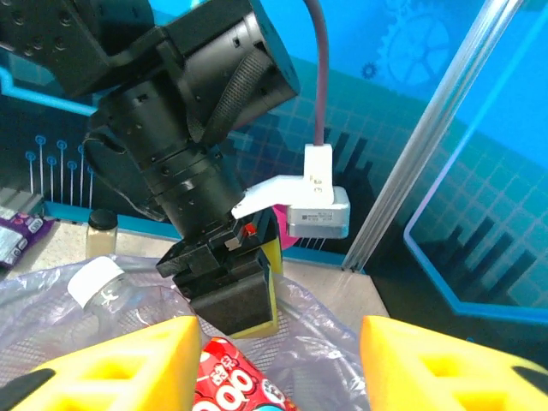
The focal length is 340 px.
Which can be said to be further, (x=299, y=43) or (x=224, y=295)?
(x=299, y=43)

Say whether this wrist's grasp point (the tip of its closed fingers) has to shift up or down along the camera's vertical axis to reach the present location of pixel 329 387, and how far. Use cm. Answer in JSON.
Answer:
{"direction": "down", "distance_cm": 8.4}

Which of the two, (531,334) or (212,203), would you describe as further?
(531,334)

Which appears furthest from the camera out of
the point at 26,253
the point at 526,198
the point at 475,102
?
the point at 475,102

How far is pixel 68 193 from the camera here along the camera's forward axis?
2.249 feet

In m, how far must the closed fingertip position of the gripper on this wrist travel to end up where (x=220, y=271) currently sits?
0.140

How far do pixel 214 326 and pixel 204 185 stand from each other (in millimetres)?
101

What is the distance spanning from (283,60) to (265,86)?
0.029 metres

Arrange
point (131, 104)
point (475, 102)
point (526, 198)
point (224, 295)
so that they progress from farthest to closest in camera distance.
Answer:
point (475, 102) → point (526, 198) → point (224, 295) → point (131, 104)

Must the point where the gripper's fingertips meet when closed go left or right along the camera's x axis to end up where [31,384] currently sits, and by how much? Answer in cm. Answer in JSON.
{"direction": "left", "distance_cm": 4.5}

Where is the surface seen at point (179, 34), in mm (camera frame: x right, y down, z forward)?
(-54, -99, 188)

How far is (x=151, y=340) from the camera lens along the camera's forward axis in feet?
0.247

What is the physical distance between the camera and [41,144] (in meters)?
0.626

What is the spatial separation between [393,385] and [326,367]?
172mm

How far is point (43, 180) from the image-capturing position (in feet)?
2.180

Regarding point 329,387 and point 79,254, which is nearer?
point 329,387

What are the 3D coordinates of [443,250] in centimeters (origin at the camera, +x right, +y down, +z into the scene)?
(31.5, 7.8, 62.3)

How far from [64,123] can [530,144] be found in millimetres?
789

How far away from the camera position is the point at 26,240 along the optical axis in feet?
1.839

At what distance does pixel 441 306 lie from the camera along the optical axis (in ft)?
1.966

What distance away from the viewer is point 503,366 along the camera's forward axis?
0.063 metres

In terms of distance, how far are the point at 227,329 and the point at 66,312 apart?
0.104 metres

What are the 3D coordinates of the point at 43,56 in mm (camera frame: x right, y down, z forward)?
(-131, -86, 187)

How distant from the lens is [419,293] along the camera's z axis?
2.148 feet

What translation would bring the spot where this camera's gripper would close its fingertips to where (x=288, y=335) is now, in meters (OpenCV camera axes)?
(0.008, 0.058, 0.153)

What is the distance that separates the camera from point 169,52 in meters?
0.189

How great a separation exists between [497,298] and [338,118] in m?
0.416
